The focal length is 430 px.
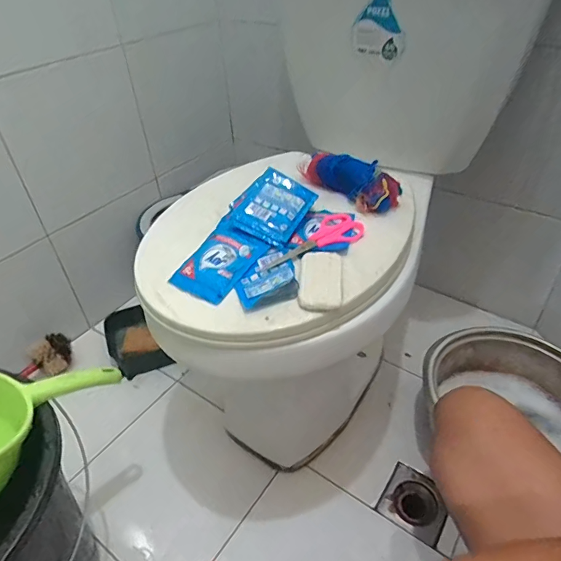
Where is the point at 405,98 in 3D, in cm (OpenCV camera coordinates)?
(26.5, -38.7, 92.3)

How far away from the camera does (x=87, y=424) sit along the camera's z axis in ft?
3.01

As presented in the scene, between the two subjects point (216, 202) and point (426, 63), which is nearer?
point (216, 202)

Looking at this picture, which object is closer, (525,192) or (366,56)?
(366,56)

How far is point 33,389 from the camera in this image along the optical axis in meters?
0.52

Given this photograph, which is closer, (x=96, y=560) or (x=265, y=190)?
(x=265, y=190)

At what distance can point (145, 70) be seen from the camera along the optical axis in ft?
4.44

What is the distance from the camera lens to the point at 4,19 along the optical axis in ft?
4.47

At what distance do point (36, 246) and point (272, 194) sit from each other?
0.63m

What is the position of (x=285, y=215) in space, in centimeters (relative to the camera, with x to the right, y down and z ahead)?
(0.6, -8.4, 56.4)

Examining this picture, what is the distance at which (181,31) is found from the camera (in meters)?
1.23

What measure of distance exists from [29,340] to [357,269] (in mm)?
779

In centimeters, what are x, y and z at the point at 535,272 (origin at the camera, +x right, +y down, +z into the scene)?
(57.8, -1.7, 98.1)

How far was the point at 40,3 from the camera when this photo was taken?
4.352 feet

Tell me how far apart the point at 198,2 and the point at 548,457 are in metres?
1.26

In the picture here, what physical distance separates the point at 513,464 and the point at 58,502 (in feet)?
1.89

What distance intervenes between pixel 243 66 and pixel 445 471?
3.494 ft

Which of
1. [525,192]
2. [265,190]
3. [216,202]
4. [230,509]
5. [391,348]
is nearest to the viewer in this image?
[265,190]

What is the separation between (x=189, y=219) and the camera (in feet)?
2.12

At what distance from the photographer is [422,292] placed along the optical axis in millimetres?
1186

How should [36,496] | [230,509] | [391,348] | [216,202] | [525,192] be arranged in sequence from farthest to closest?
1. [391,348]
2. [525,192]
3. [230,509]
4. [216,202]
5. [36,496]

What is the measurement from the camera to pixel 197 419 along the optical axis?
2.828ft

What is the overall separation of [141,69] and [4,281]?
819 mm
